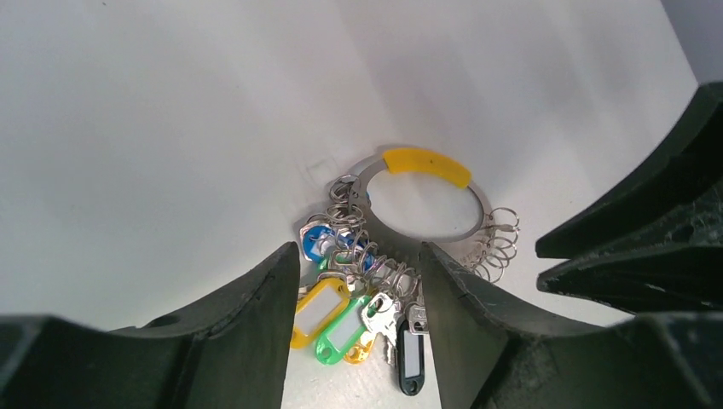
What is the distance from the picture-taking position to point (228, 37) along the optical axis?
227mm

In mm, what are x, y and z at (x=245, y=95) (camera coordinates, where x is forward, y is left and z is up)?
(225, 73, 69)

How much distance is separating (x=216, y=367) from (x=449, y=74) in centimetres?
29.5

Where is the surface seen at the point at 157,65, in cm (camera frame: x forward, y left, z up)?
(20.6, 11.7, 8.0)

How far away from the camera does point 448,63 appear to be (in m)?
0.307

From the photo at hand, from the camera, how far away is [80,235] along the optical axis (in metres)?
0.177

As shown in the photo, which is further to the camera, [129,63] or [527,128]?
[527,128]

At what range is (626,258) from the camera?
0.582ft

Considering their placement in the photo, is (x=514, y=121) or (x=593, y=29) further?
(x=593, y=29)

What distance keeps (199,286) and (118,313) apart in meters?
0.038

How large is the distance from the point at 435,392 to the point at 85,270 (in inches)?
8.66

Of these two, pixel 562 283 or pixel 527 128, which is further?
pixel 527 128

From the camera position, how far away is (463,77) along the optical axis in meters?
0.312

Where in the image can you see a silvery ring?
(483, 201)

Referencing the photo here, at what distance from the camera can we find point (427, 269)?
5.12 inches

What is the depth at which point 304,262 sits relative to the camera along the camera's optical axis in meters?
0.227

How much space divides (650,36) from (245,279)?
0.613 meters

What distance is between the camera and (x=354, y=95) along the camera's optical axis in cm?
26.1

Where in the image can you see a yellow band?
(426, 164)
